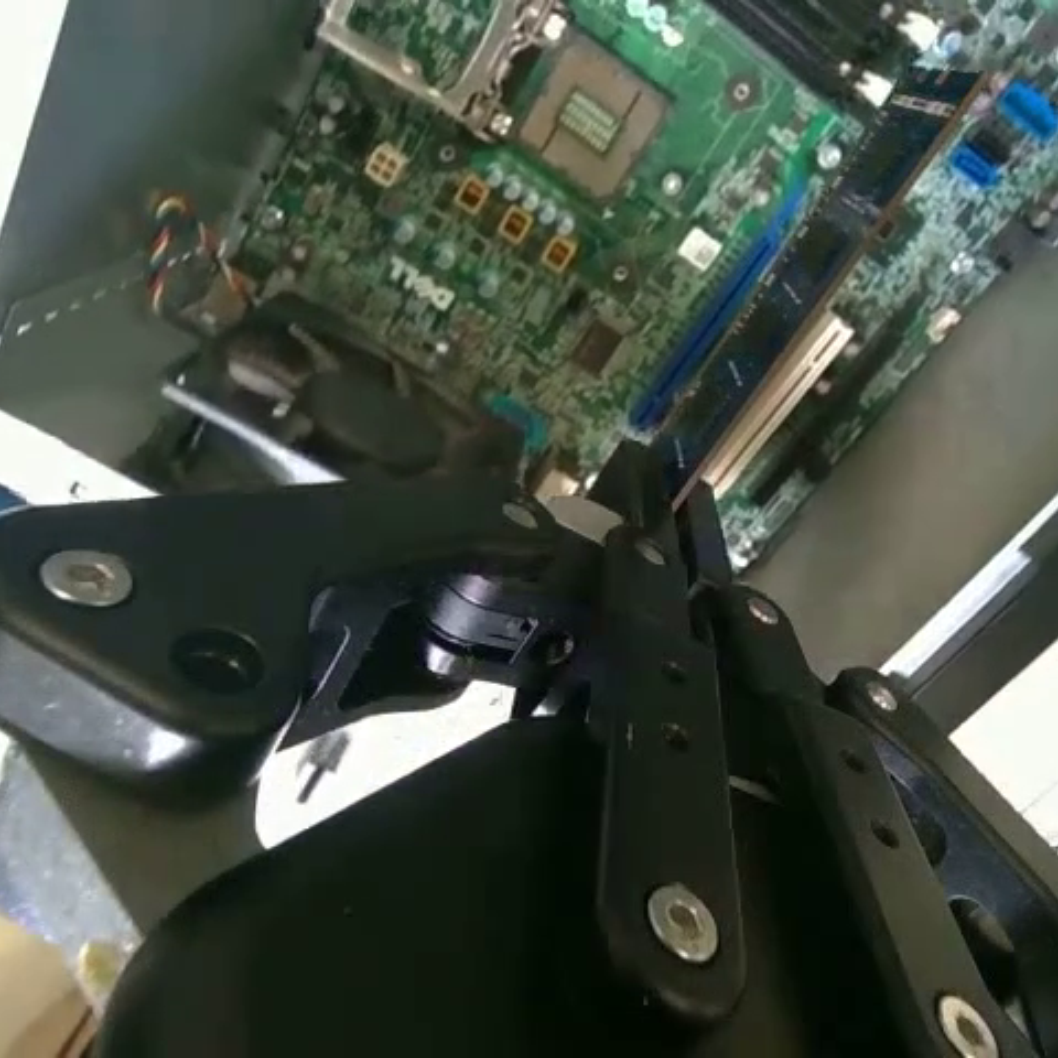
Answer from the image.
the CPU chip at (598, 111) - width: 40 millimetres
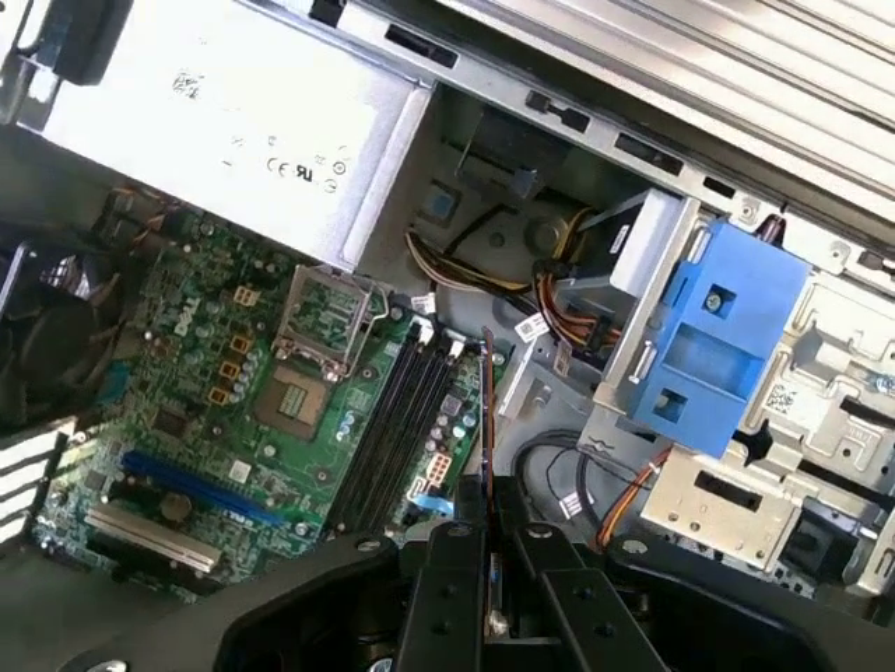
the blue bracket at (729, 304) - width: 44 millimetres
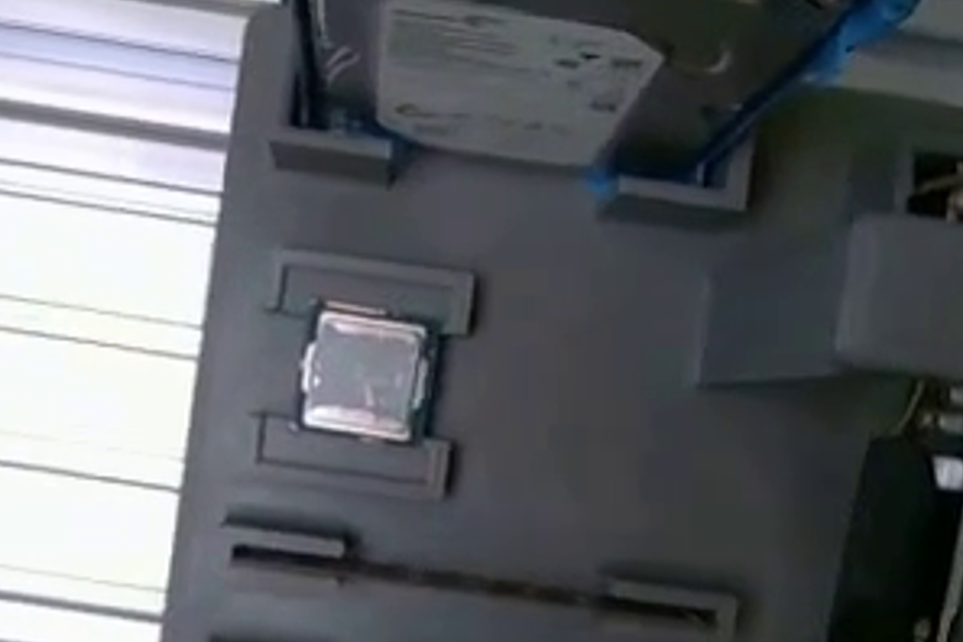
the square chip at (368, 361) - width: 36 millimetres
